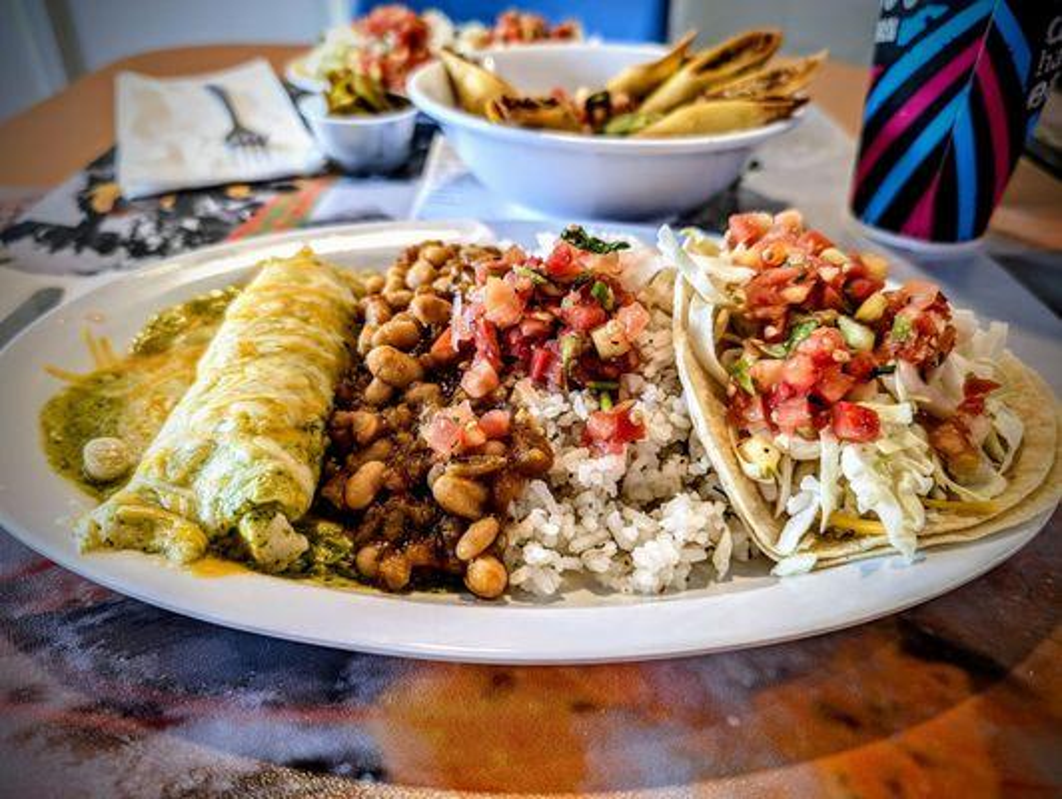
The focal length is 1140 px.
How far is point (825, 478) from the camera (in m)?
0.354
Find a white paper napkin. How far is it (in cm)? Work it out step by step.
Pixel: (200, 130)
Opposite edges: (118, 134), (304, 126)
Apparent size = √((304 − 118)² + (134 − 126)²) = 186 px
True size ≈ 10.6 cm
Depth = focal length × true size / apparent size = 1140 × 10.6 / 186 = 65.0 cm
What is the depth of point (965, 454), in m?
0.358
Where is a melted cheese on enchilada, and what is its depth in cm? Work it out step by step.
Pixel: (242, 428)
Opposite edges: (170, 556), (334, 272)
Apparent size = √((334 − 170)² + (556 − 272)²) = 328 px
True size ≈ 10.4 cm
Depth = focal length × true size / apparent size = 1140 × 10.4 / 328 = 36.1 cm
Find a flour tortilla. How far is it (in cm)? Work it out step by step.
Pixel: (941, 526)
Opposite edges: (697, 434), (1061, 486)
Apparent size = √((1061 − 697)² + (486 − 434)²) = 368 px
True size ≈ 11.7 cm
Depth = focal length × true size / apparent size = 1140 × 11.7 / 368 = 36.2 cm
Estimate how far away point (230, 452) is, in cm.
35.2
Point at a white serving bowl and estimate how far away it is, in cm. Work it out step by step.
Pixel: (583, 156)
Opposite edges: (412, 96), (735, 176)
Apparent size = √((735 − 412)² + (176 − 96)²) = 333 px
True size ≈ 15.3 cm
Depth = focal length × true size / apparent size = 1140 × 15.3 / 333 = 52.4 cm
